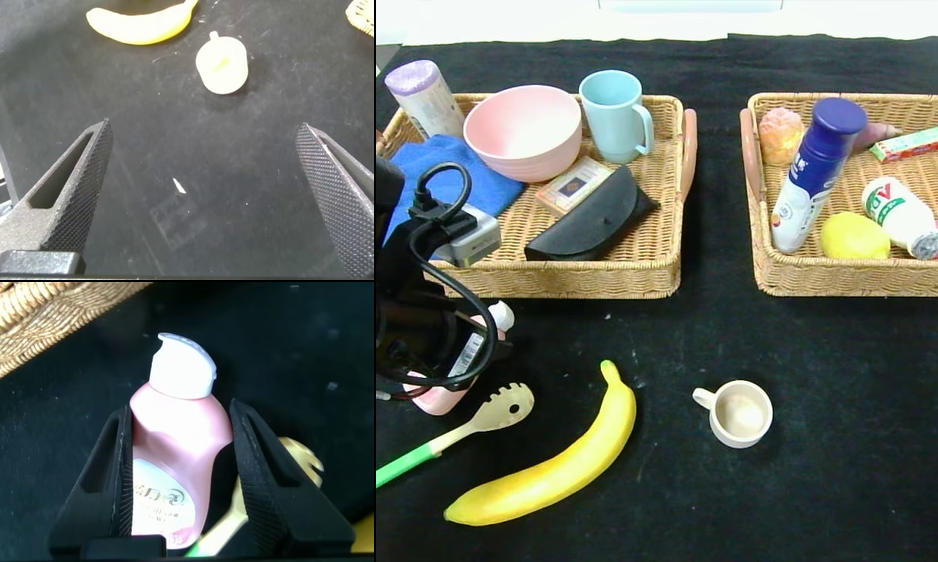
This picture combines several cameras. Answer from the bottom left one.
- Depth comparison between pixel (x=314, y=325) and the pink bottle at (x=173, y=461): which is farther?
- pixel (x=314, y=325)
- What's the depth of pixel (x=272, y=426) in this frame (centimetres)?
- approximately 15.7 centimetres
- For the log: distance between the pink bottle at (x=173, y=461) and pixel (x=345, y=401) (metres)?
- approximately 0.105 metres
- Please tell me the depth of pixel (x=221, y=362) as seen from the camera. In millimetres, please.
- approximately 146 millimetres
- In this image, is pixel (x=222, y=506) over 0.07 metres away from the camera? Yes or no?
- yes
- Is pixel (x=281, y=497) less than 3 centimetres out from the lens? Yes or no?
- no
